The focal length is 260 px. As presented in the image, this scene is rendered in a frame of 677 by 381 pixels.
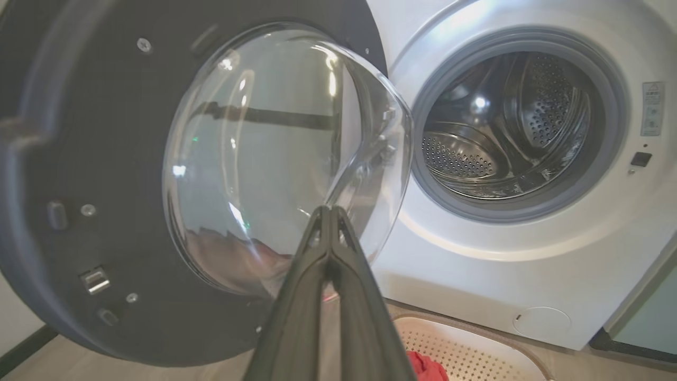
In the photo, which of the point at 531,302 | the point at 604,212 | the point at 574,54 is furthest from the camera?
the point at 531,302

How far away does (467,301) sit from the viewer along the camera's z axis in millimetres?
608

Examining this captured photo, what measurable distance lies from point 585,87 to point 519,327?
53.0cm

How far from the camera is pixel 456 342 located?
1.661 feet

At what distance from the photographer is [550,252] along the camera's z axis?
0.49 metres

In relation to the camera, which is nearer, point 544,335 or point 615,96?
point 615,96

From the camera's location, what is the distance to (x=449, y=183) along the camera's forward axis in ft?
1.73

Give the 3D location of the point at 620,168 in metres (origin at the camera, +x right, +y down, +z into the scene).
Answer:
(0.457, -0.025, 0.397)

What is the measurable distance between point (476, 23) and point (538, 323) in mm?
635

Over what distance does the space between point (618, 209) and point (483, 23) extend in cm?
38.6

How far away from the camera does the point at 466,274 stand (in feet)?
1.88

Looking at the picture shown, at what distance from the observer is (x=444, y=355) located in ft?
1.72

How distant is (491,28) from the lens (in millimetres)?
380

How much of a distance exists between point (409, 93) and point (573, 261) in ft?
1.45

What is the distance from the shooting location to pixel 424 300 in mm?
653

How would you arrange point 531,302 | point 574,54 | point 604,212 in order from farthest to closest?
point 531,302, point 604,212, point 574,54

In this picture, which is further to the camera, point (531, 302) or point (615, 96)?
point (531, 302)

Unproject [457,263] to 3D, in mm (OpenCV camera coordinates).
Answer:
(263, 176, 568)

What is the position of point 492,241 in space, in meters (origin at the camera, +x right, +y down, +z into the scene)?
(0.321, 0.121, 0.534)

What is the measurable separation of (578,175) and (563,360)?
46.4 cm

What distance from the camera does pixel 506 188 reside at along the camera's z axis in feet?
1.68

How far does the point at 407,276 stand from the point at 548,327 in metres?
0.33

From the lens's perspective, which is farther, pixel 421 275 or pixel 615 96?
pixel 421 275
